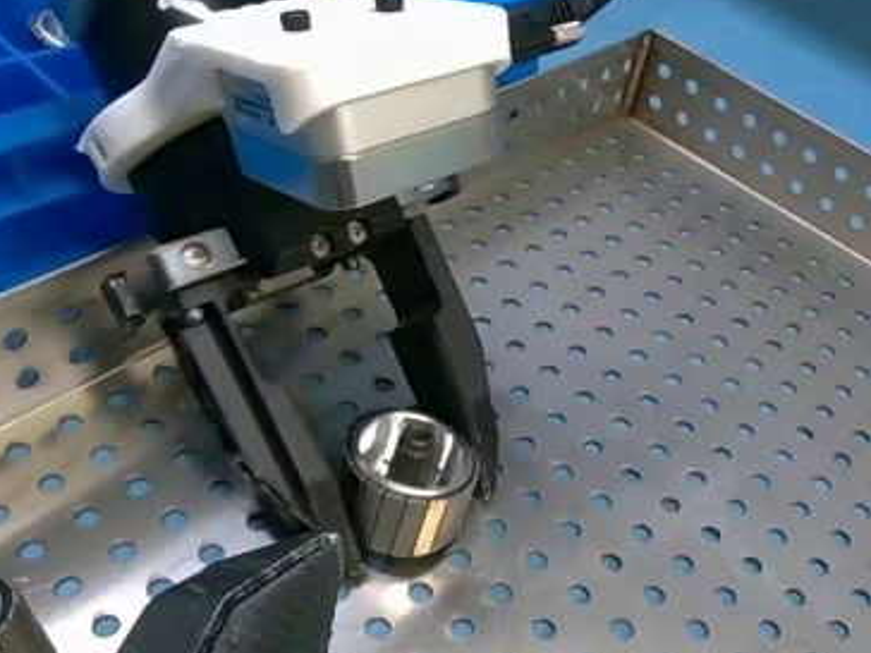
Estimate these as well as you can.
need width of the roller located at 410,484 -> roughly 1.2 inches
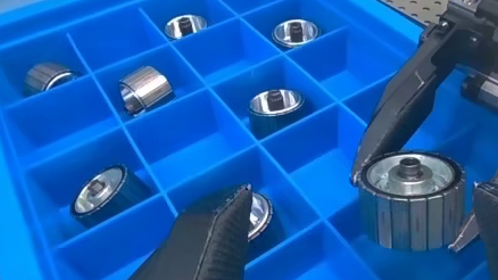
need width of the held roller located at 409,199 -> roughly 1.4 inches
